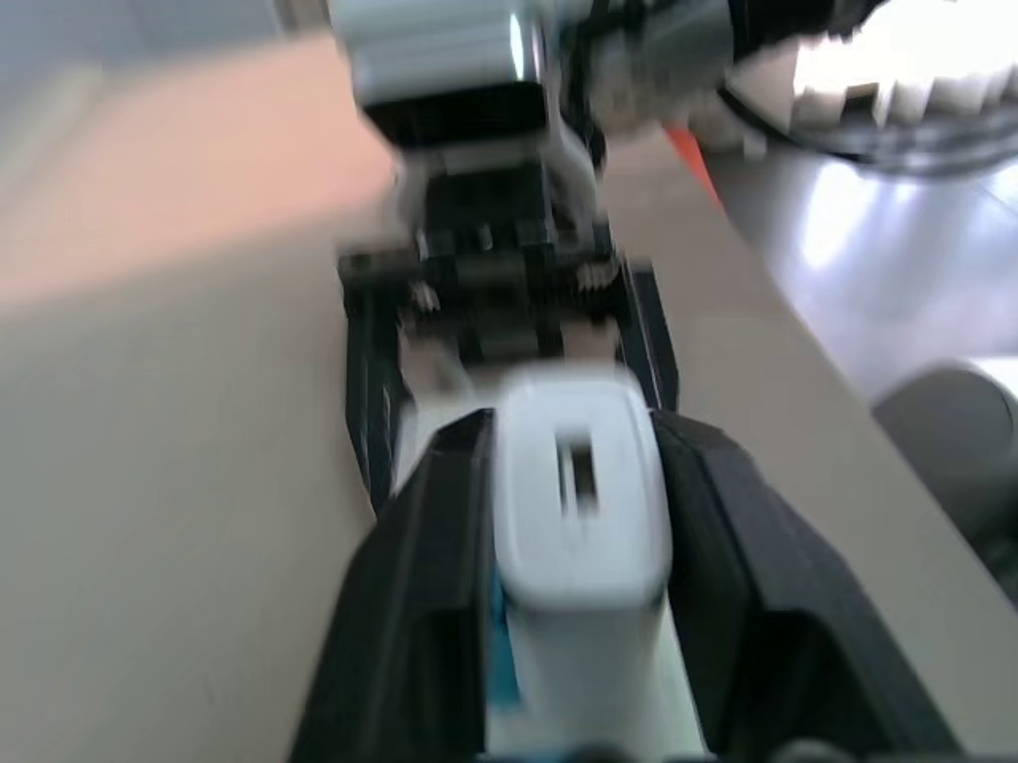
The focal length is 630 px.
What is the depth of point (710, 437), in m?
0.083
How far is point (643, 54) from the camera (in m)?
0.219
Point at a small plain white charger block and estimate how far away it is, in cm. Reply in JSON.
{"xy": [581, 504], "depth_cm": 7.8}
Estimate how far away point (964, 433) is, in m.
0.297
